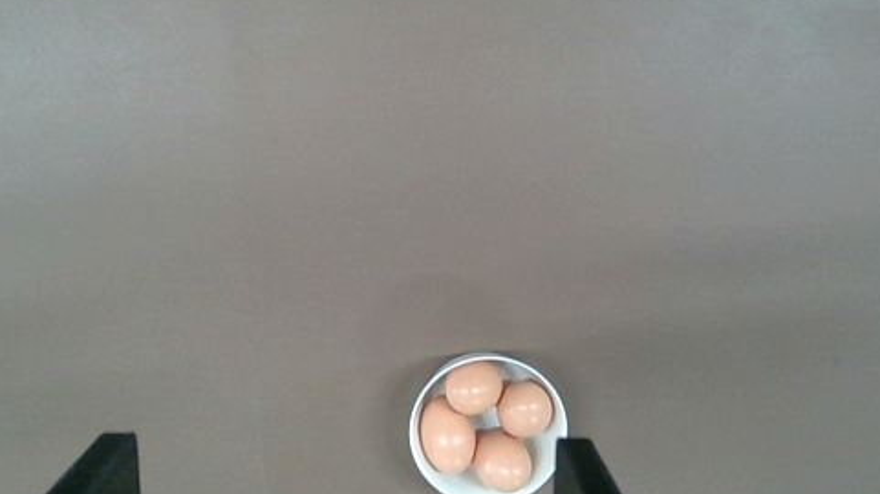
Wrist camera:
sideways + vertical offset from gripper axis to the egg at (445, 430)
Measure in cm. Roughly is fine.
Right: 5 centimetres, down: 16 centimetres.
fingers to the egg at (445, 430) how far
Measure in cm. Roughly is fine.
39 centimetres.
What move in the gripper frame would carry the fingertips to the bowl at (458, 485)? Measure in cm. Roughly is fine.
Right: 6 centimetres, down: 20 centimetres, forward: 35 centimetres.
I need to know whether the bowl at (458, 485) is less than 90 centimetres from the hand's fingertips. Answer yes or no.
Yes.
